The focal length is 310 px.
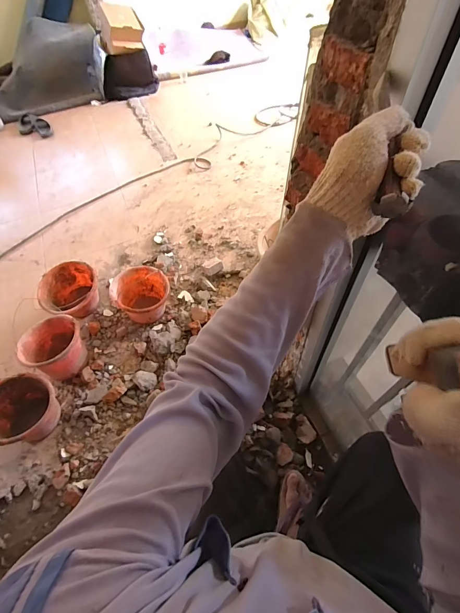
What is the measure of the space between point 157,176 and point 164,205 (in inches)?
12.15

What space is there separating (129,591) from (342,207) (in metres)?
0.302

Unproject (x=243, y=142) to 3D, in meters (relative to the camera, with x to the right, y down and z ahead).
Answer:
(0.100, -1.181, 2.202)

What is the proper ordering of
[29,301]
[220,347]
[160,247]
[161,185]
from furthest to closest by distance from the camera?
1. [161,185]
2. [160,247]
3. [29,301]
4. [220,347]

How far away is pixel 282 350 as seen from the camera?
0.336 meters

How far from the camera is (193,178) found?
6.397 ft

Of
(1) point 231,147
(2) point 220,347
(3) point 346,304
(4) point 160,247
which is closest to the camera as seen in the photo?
(2) point 220,347

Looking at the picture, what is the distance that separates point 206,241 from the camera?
1632mm

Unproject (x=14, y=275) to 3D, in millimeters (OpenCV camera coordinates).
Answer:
(-1086, -156, 1540)

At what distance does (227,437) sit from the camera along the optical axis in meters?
0.336

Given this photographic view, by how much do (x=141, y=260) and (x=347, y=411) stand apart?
119.3 cm

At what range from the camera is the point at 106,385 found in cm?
117.1

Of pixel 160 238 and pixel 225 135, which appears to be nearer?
pixel 160 238

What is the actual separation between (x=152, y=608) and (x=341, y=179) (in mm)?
315

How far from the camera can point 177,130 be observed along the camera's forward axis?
7.616 feet

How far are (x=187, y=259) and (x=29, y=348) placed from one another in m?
0.789

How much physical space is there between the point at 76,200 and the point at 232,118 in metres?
1.328

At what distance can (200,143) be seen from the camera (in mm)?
2215

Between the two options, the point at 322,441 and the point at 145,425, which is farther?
the point at 322,441

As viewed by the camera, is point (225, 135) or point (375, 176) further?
point (225, 135)

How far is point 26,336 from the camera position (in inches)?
45.81

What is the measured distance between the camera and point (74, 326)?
117.9 centimetres

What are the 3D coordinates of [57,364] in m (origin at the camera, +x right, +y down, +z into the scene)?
(-0.624, 0.210, 1.104)
